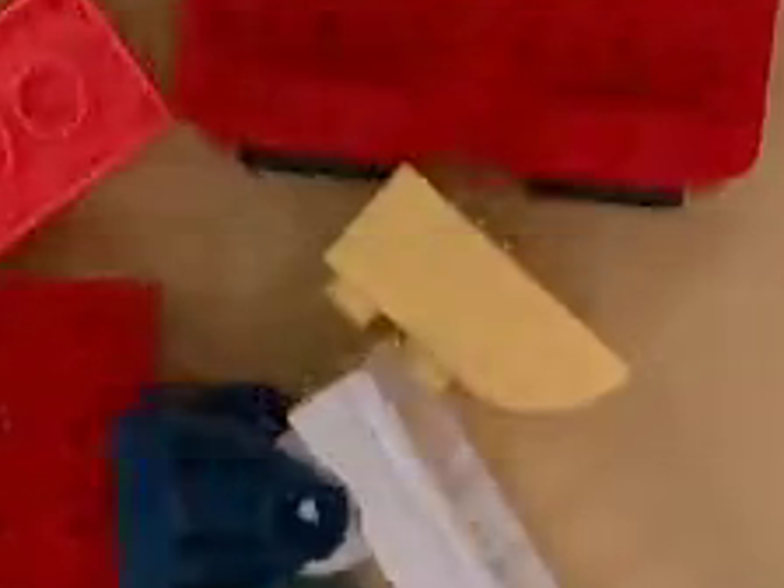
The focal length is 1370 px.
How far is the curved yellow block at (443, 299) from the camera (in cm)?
22.0
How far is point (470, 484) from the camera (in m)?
0.244
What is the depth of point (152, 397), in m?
0.234
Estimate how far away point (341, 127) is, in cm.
21.6
